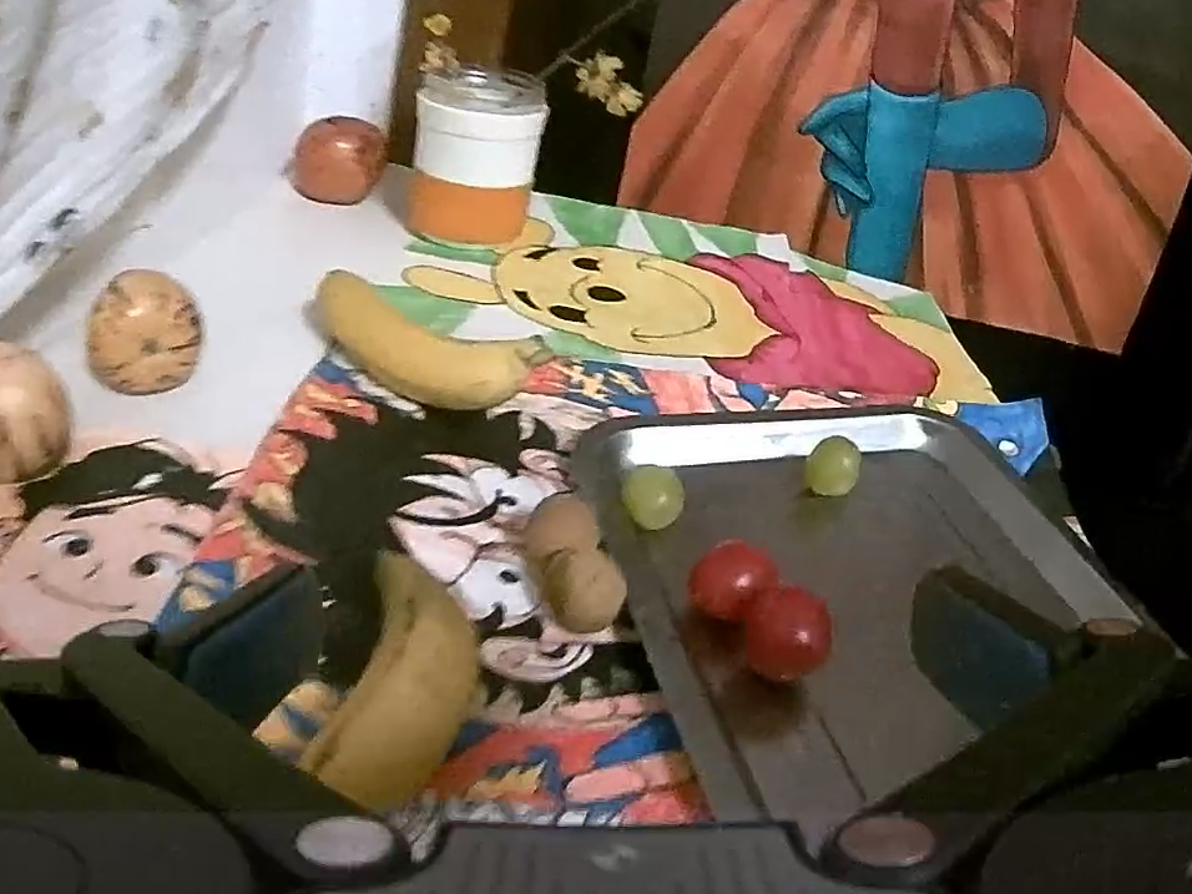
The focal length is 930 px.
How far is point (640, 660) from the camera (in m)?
0.29
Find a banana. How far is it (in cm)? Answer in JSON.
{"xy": [423, 365], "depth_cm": 39.7}
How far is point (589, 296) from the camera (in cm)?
56.4
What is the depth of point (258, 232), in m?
0.55
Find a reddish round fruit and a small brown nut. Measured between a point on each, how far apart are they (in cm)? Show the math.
Reddish round fruit: pixel (791, 630), depth ≈ 28.2 cm
Small brown nut: pixel (582, 585), depth ≈ 29.3 cm
Gap across the image ≈ 6.8 cm
Depth gap = 29.3 - 28.2 = 1.1 cm
Straight-line distance = √(gap across the image² + depth gap²) = √(6.8² + 1.1²) = 6.9 cm
